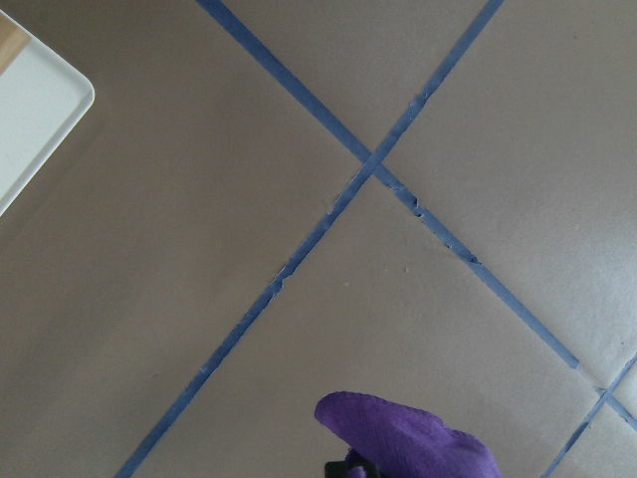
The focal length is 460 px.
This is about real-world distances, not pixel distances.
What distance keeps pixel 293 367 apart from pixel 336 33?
0.778ft

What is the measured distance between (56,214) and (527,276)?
36.9cm

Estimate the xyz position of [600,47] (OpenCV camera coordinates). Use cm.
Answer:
(23.1, -15.9, 37.6)

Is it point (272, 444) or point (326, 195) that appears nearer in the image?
point (326, 195)

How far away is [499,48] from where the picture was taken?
1.124 ft

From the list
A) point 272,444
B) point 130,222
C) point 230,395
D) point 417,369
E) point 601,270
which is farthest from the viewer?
point 601,270

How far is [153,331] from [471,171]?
26.1cm

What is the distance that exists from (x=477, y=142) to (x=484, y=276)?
0.11 meters

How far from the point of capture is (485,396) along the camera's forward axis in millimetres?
430

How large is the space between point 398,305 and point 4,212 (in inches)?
10.73

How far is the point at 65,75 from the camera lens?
0.25 m

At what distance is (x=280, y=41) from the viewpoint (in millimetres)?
286

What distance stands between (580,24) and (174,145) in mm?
327

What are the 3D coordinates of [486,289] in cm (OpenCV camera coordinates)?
(14.4, 4.2, 39.8)

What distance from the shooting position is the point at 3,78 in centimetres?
24.0

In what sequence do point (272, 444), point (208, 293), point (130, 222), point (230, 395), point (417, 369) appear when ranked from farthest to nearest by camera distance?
point (417, 369)
point (272, 444)
point (230, 395)
point (208, 293)
point (130, 222)

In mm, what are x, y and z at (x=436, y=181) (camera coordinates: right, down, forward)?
(90, -45, 353)

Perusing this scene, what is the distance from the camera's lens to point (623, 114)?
403mm

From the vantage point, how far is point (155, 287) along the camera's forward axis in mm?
298

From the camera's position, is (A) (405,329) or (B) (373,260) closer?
(B) (373,260)

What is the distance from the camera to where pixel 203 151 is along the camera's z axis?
28.7 centimetres

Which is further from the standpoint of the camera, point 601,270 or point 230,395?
point 601,270

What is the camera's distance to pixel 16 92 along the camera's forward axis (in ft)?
0.80
